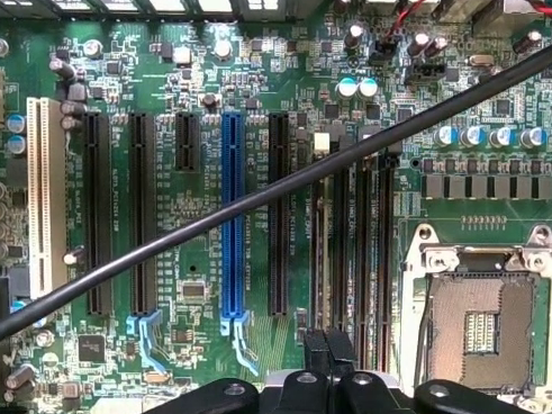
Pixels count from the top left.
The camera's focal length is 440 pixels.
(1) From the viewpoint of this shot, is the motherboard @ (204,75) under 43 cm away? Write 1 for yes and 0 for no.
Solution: 1
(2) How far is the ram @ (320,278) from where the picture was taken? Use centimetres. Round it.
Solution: 20
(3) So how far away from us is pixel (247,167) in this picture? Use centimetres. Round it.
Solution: 20
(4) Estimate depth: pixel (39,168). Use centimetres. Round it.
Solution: 19
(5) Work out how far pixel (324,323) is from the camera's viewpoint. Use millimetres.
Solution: 205
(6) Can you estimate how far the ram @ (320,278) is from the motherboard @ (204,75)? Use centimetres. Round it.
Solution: 11
